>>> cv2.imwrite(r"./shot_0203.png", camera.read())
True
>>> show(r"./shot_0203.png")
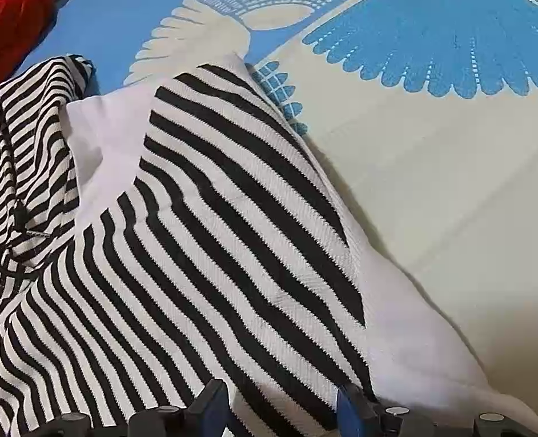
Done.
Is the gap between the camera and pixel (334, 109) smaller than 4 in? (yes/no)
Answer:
no
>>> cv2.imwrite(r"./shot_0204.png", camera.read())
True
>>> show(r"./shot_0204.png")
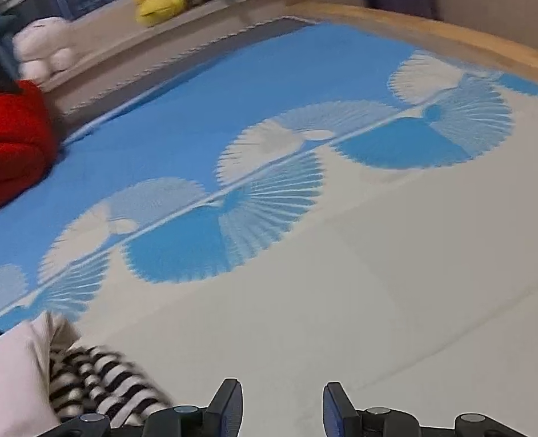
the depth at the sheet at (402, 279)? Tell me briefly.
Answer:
Looks like 13.9 in.
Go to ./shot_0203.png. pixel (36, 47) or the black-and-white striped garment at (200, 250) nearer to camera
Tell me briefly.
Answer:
The black-and-white striped garment at (200, 250), I think.
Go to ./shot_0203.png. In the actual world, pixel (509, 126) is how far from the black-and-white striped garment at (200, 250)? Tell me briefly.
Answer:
About 6.4 in, straight-line.
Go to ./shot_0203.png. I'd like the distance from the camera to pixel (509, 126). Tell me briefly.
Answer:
7.1 in, roughly.
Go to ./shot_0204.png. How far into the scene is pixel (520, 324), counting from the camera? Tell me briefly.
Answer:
Approximately 11.0 in.
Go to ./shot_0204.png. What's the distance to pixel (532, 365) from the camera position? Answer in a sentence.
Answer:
Its depth is about 9.8 in.
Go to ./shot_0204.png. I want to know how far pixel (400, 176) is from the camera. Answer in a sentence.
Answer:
It's 18.4 in away.
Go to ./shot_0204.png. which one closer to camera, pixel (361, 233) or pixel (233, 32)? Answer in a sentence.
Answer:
That's pixel (361, 233).
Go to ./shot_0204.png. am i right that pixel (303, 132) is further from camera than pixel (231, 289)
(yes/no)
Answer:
yes
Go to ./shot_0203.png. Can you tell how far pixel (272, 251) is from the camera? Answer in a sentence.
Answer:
It's roughly 7.3 in from the lens.
